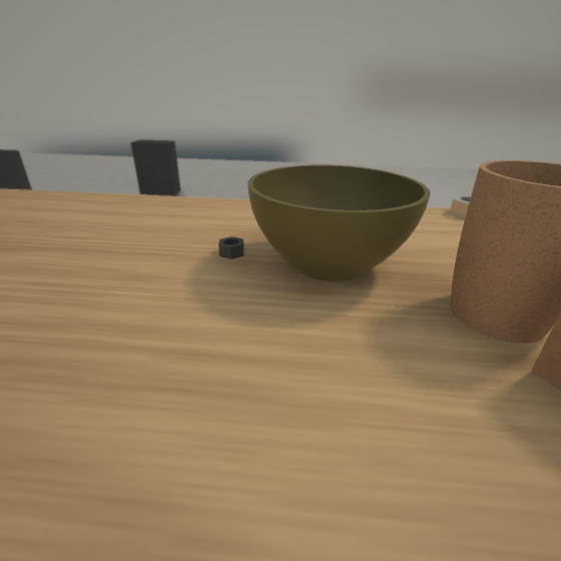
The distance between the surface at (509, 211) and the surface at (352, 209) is 139 mm.
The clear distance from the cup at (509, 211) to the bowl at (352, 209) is 23 mm.
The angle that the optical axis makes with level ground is 30°.
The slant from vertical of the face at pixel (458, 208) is 0°.
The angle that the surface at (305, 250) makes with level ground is 63°.
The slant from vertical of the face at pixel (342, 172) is 5°.
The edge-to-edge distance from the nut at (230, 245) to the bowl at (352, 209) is 25 mm.
